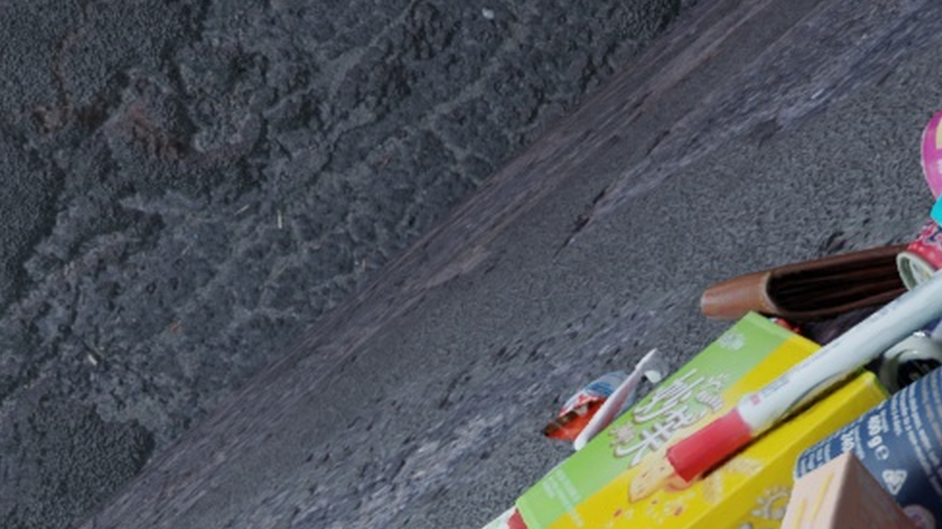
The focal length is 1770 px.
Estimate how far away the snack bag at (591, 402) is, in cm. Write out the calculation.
Edges: (550, 439), (645, 376)
Actual span: about 6.9 cm
Apparent span = sqrt((645 - 550)^2 + (439 - 376)^2) = 114 px
Distance = focal length * actual span / apparent span = 1770 * 6.9 / 114 = 107.1 cm
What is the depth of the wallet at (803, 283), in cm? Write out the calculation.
Edges: (701, 312), (900, 273)
Actual span: about 10.6 cm
Apparent span = sqrt((900 - 701)^2 + (312 - 273)^2) = 203 px
Distance = focal length * actual span / apparent span = 1770 * 10.6 / 203 = 92.4 cm
